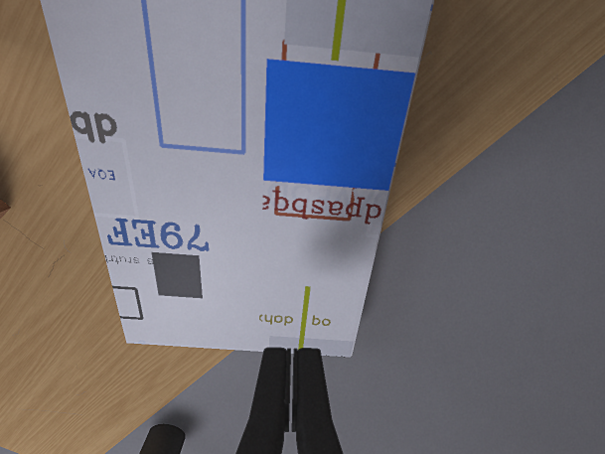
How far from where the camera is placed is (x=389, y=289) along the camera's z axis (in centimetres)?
17.9

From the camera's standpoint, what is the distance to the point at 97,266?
171 mm

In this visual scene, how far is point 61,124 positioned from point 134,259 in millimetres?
71

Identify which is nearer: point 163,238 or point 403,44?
point 403,44

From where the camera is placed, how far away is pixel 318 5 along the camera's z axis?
0.10 meters

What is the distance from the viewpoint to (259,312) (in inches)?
6.19

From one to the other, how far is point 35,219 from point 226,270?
4.39 inches

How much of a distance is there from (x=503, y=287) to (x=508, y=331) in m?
0.04

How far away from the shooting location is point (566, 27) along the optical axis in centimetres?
12.0

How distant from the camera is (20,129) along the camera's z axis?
13.7 cm

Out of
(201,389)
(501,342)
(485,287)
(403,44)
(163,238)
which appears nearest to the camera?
(403,44)

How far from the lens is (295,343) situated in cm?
16.7

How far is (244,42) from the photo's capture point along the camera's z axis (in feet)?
0.34

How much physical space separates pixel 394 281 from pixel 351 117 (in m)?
0.10

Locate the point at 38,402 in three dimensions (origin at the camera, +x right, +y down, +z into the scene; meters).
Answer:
(-0.208, 0.139, 0.227)

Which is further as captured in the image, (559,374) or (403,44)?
(559,374)

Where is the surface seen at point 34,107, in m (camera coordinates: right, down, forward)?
(-0.123, -0.055, 0.133)
